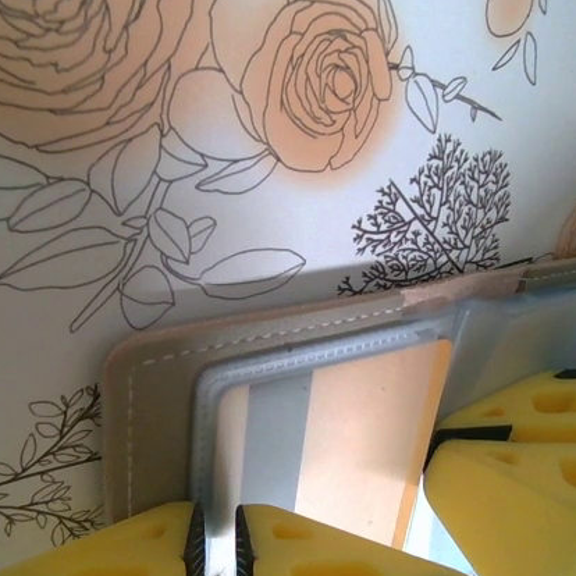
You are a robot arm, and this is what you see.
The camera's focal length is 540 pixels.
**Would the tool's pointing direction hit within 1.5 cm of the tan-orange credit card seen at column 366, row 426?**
no

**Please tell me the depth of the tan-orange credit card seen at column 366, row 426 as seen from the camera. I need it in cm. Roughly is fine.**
~11 cm

